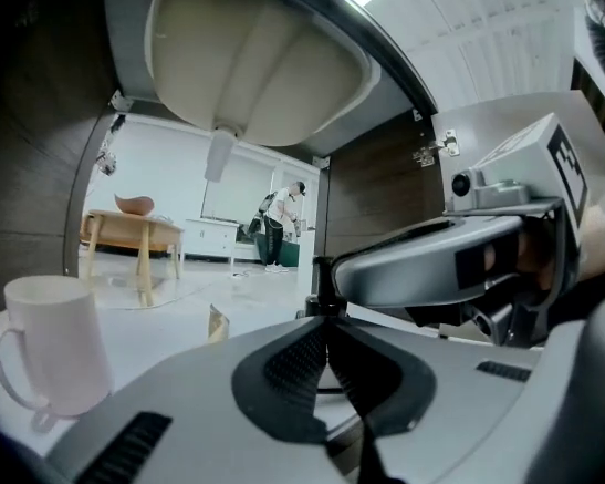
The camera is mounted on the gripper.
Question: Can you tell how much farther the camera is from pixel (250, 299) than from pixel (430, 133)?
Answer: 33.2 in

Question: Is pixel (173, 188) at less than 78 in from the camera?
Answer: nope

Question: quick check: pixel (300, 99) or pixel (189, 343) closer to cam?
Answer: pixel (300, 99)

Question: Estimate the distance between the camera and pixel (395, 290).
Answer: 2.6 in

Question: How far into the scene is pixel (251, 155), counting from the camera?
Answer: 153.8 in

Question: How far is pixel (173, 188) from pixel (250, 299)?
Answer: 133.0 in

